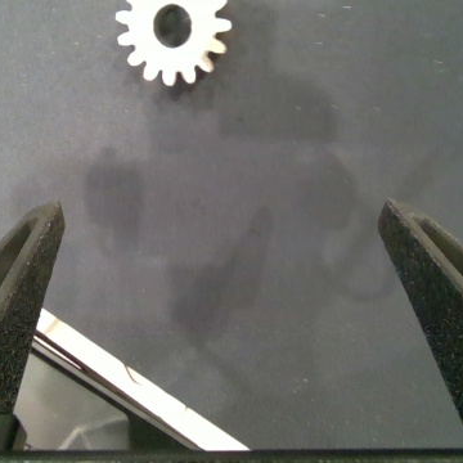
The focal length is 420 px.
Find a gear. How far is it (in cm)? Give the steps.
Location: (170, 59)
Edge pixels: (118, 43), (223, 43)
Span in the image = 223 − 118 = 105 px
Physical span ≈ 3.9 cm
Distance = focal length × physical span / span in the image = 420 × 3.9 / 105 = 15.6 cm
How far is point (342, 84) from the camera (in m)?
0.18
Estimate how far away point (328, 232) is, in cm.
21.0
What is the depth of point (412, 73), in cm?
17.5
